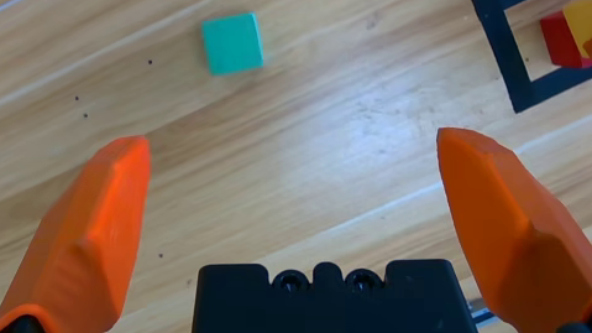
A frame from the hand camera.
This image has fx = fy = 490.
### how wide the green cube is?
Something like 0.042 meters.

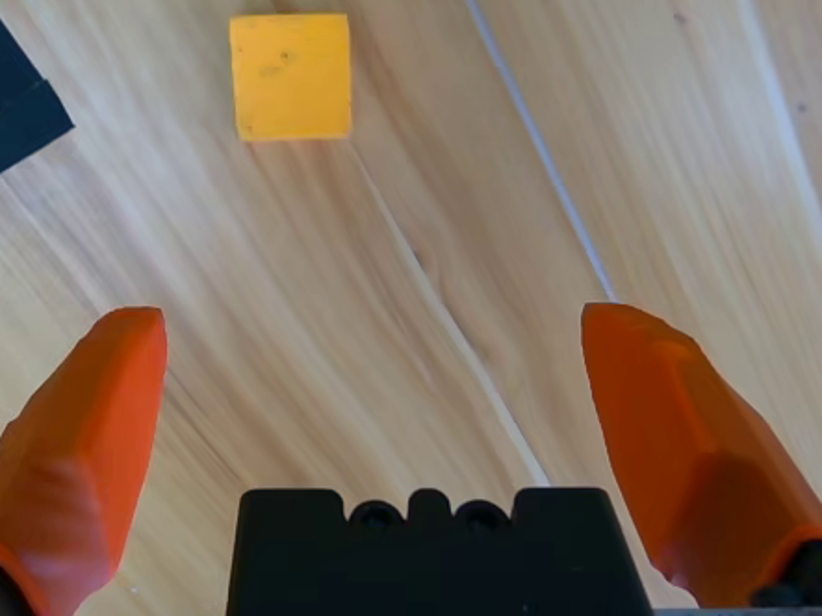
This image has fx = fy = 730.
### how wide the yellow cube is?
Something like 0.039 meters.

